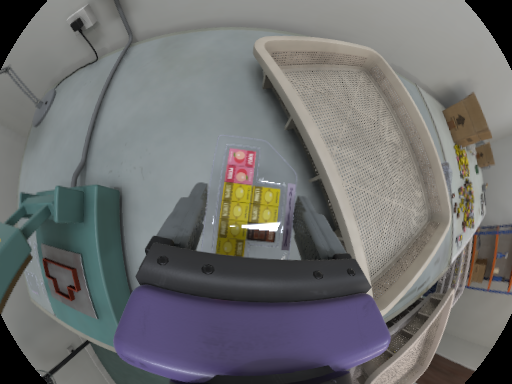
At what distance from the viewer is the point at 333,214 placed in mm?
284

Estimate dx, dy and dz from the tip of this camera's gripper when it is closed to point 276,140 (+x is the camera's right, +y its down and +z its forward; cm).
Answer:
(4.1, -10.4, 14.8)

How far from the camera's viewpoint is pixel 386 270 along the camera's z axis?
28.9 cm

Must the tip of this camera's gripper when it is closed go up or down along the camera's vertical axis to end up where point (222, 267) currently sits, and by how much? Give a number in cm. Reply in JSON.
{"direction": "down", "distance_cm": 1.8}

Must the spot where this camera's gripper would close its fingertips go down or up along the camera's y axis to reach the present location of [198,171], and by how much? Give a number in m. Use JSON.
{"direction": "up", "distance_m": 0.045}

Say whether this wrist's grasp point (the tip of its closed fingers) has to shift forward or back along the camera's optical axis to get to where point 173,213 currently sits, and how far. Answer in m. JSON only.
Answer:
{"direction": "back", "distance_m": 0.057}

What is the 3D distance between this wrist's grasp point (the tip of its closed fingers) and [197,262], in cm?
9.9

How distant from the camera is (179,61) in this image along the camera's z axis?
0.993 ft

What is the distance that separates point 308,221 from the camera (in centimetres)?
11.6

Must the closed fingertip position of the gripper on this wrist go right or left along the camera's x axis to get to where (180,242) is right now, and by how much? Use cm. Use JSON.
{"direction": "left", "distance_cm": 3.4}

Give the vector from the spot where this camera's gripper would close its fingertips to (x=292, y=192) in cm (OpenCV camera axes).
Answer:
(3.8, -1.0, 0.3)

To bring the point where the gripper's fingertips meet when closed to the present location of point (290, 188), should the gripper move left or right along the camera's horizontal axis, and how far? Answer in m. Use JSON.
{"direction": "right", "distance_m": 0.036}

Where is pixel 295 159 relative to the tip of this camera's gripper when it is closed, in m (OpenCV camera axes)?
(0.076, -0.069, 0.148)

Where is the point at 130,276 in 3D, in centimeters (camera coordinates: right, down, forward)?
(-23.5, 15.8, 23.1)

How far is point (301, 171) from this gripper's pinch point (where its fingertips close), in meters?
0.176

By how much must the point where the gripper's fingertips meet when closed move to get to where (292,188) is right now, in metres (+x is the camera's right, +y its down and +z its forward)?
(0.038, -0.013, 0.004)

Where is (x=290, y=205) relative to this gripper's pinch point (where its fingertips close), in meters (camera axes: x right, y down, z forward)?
(0.036, 0.002, 0.001)

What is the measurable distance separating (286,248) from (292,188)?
0.056 m

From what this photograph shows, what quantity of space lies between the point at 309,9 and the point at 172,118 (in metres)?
0.531
